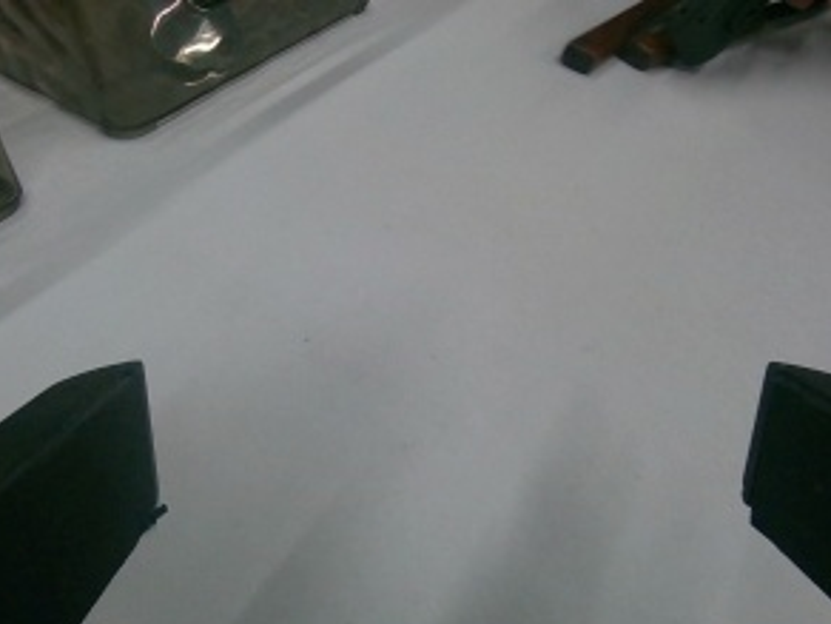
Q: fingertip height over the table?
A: I'd estimate 1.5 inches.
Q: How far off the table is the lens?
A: It's 5.1 inches up.
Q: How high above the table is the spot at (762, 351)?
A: Its height is 0.0 inches.
